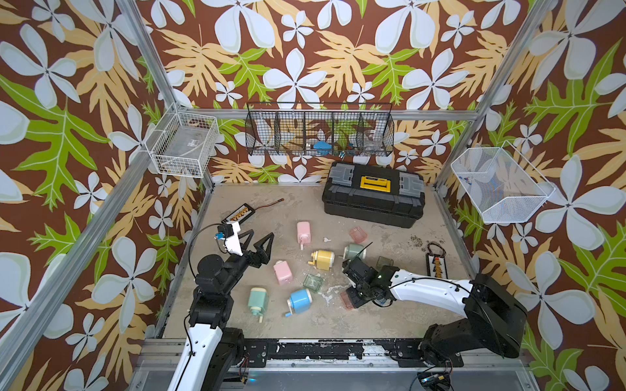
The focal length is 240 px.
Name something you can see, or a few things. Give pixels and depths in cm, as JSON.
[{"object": "black wire basket", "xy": [336, 130], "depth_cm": 99.2}, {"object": "black plastic toolbox", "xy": [386, 195], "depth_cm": 95.4}, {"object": "clear pink tray", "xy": [358, 236], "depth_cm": 103.5}]
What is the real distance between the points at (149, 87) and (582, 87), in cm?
124.4
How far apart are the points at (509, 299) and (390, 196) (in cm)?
53.6
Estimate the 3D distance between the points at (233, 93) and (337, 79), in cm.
39.2
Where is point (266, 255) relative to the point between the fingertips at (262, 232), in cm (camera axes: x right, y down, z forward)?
2.2, 5.7, -6.6
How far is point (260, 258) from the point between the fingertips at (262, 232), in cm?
9.3
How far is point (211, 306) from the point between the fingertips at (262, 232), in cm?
24.3
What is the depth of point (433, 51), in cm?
79.4
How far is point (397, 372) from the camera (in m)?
0.744
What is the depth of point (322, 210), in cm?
111.7
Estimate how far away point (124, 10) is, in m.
0.687
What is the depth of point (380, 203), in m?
0.955
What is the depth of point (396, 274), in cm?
60.9
